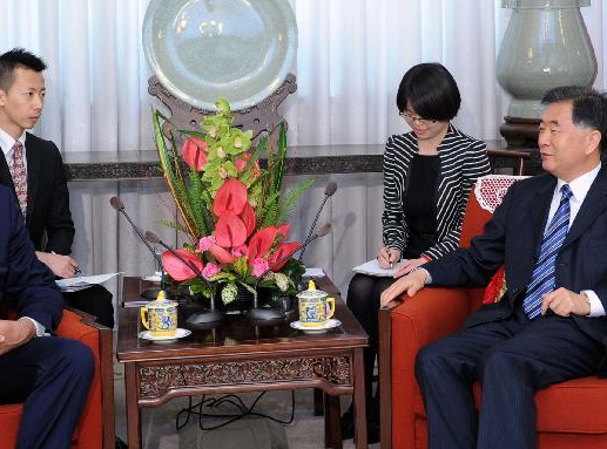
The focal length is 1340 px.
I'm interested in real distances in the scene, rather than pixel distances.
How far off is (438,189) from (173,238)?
1.14 m

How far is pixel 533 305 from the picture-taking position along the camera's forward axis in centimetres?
342

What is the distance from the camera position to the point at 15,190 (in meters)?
4.03

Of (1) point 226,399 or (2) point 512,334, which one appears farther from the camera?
(1) point 226,399

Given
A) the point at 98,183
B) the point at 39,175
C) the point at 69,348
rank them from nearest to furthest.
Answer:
the point at 69,348
the point at 39,175
the point at 98,183

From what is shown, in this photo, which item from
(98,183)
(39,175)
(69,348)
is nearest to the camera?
(69,348)

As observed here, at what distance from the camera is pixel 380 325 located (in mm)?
3345

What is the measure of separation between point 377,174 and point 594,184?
6.33ft

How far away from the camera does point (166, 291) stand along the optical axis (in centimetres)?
365

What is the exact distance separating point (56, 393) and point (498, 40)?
2.70 metres

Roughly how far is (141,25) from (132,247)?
831 mm

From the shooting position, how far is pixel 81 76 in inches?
191

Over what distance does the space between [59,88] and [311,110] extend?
0.95 metres

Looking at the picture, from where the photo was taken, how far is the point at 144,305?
3.27 metres

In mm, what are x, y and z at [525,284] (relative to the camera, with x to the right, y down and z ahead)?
(568, 154, 3442)

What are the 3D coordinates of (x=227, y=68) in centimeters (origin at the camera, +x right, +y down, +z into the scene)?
(-26, -54, 461)

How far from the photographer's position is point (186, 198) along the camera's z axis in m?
3.65

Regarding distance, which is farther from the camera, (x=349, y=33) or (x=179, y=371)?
(x=349, y=33)

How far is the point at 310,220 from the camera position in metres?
5.06

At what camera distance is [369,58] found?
200 inches

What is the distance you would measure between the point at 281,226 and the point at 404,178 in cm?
85

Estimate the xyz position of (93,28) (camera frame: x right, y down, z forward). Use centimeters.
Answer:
(-77, -72, 488)

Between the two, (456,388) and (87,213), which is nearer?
(456,388)
